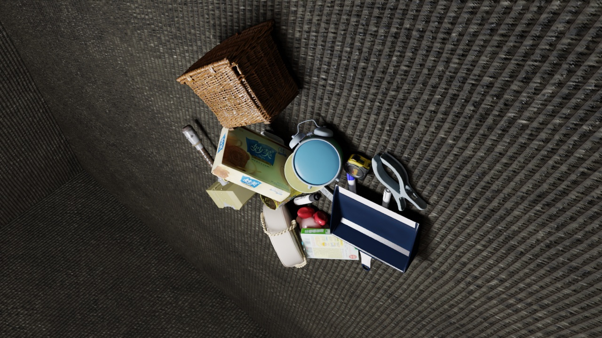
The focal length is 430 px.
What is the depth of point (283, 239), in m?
1.341
